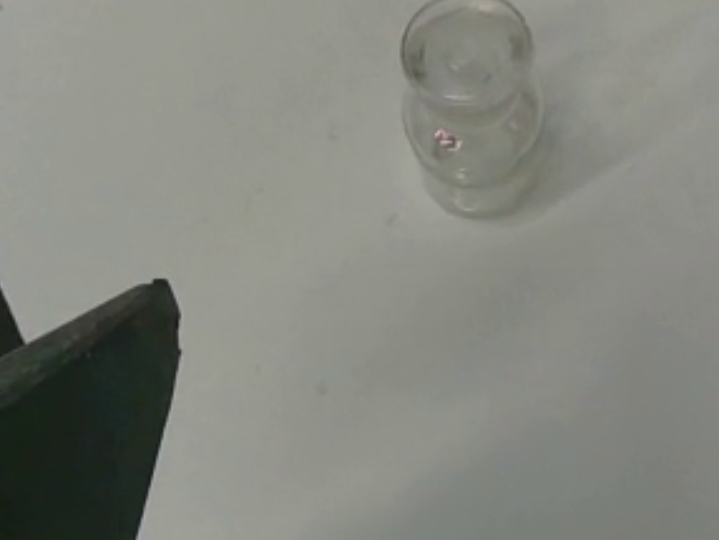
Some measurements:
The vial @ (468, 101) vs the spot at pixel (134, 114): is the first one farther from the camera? no
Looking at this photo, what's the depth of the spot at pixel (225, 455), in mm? Looks like 349 millimetres.
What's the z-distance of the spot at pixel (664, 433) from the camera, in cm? 32.4 centimetres from the camera.
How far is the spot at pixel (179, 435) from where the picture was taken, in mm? The spot at pixel (179, 435) sits about 354 millimetres away.
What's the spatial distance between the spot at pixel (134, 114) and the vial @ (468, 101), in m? Looks like 0.165 metres.
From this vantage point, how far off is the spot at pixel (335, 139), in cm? The spot at pixel (335, 139) sits about 37.4 centimetres away.
